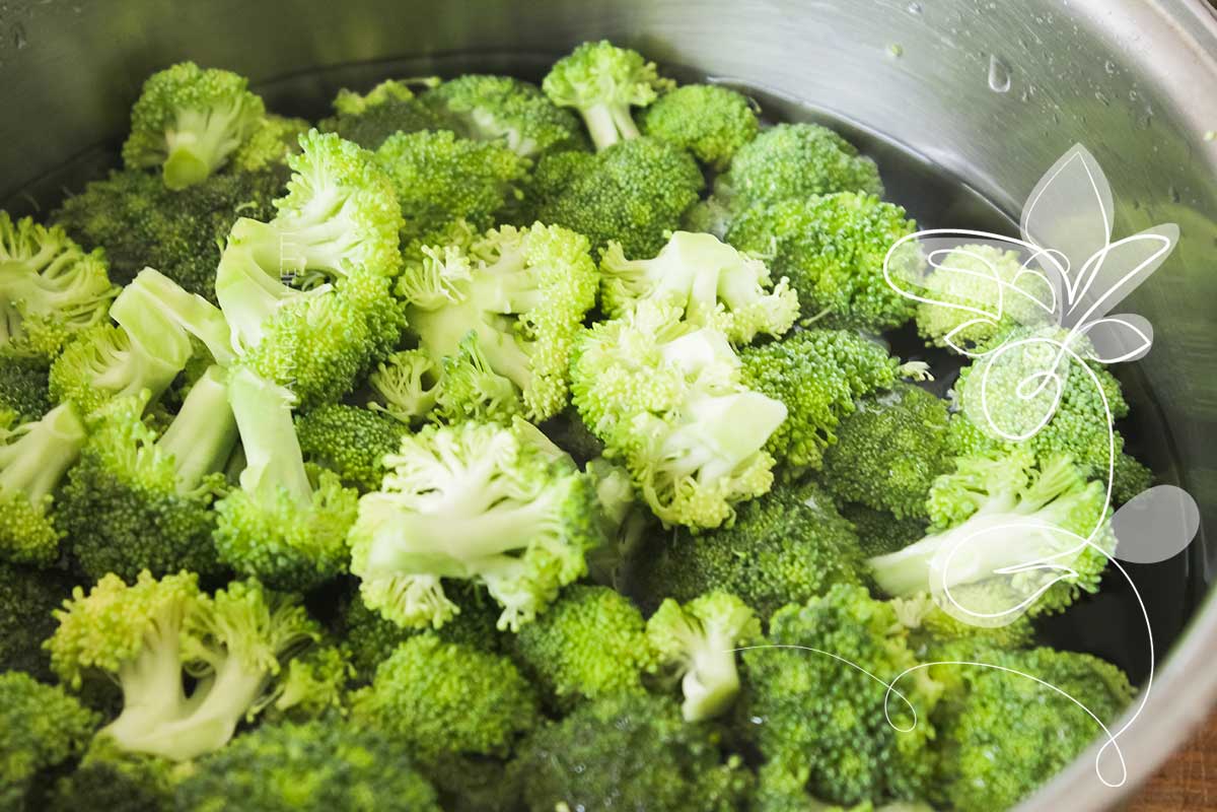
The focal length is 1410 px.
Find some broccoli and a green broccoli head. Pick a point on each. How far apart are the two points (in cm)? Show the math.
Broccoli: pixel (172, 651), depth ≈ 32.1 cm
Green broccoli head: pixel (754, 555), depth ≈ 34.3 cm
Difference across the image ≈ 13.6 cm
Depth difference = 34.3 - 32.1 = 2.2 cm
Distance = √(difference across the image² + depth difference²) = √(13.6² + 2.2²) = 13.8 cm
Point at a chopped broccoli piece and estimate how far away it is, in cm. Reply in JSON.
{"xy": [190, 122], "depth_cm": 42.6}
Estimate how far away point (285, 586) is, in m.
0.335
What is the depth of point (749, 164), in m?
0.428
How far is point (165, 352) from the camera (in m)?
0.362
